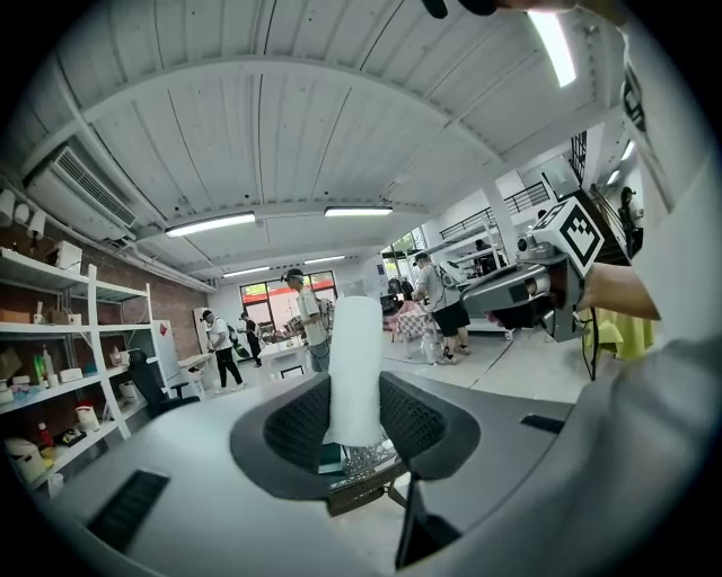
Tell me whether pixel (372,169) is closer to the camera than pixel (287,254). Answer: Yes
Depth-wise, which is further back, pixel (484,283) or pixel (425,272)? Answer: Pixel (425,272)
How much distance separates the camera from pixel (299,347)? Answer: 6.8 feet
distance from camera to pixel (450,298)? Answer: 6.7 feet
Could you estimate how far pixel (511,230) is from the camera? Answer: 7.2 feet
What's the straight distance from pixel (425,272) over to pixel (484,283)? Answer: 6.9 feet
